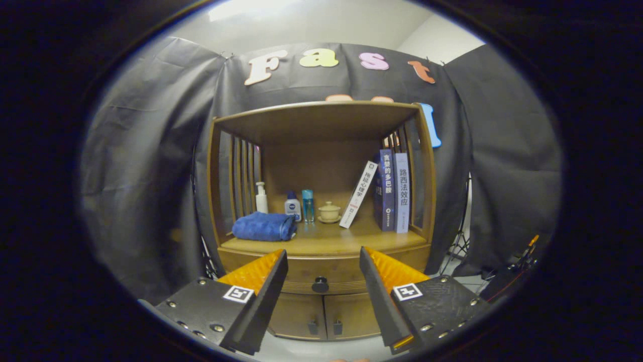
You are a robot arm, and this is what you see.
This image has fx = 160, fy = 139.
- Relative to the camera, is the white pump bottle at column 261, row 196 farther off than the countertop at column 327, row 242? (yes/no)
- yes
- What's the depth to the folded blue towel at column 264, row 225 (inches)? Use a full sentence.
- The folded blue towel at column 264, row 225 sits 16.4 inches from the camera.
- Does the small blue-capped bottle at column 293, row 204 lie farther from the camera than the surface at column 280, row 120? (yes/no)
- yes
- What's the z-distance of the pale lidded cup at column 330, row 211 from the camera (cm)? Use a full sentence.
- In this image, the depth of the pale lidded cup at column 330, row 211 is roughly 57.7 centimetres.
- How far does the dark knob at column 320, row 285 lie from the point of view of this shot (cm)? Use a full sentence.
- The distance from the camera to the dark knob at column 320, row 285 is 28.4 centimetres.
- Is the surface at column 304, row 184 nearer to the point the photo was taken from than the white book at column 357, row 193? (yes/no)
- no
